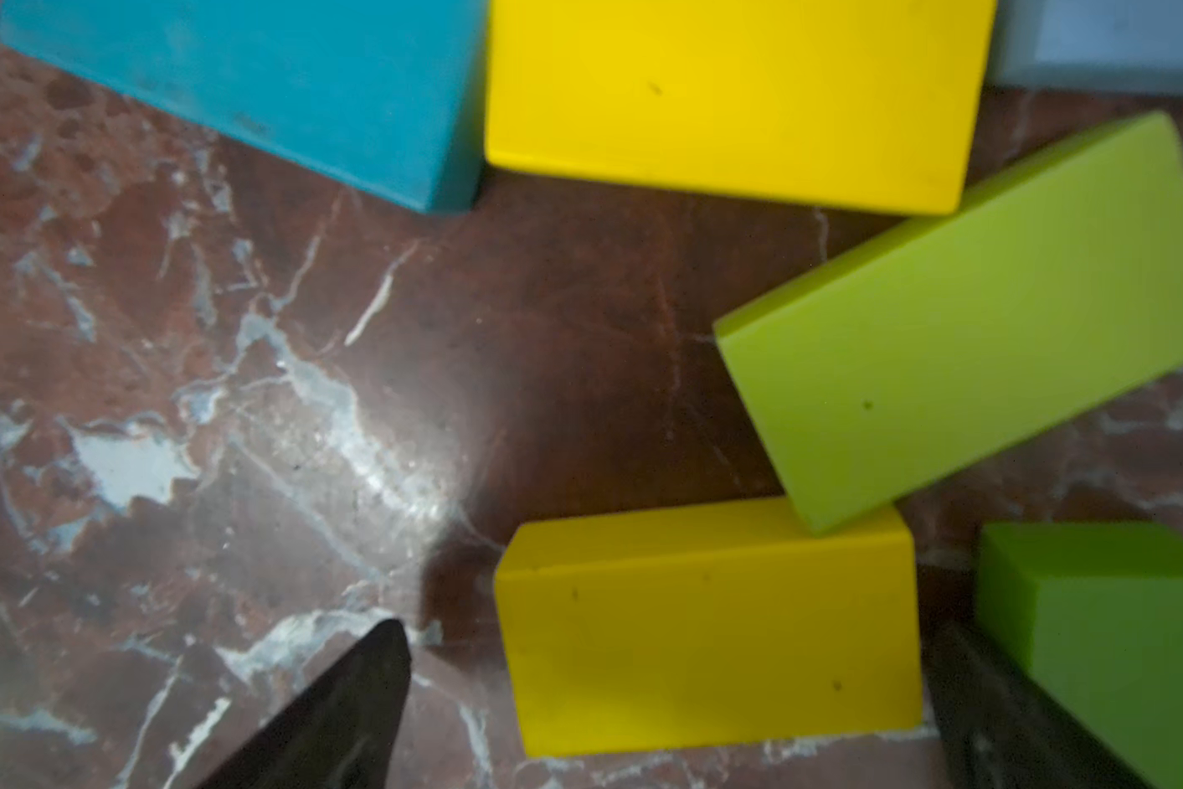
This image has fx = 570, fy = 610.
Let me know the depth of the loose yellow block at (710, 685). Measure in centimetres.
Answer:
8.4 cm
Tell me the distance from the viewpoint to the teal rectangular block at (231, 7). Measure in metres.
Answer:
0.071 m
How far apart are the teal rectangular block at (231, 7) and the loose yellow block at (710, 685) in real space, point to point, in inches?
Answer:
4.2 in
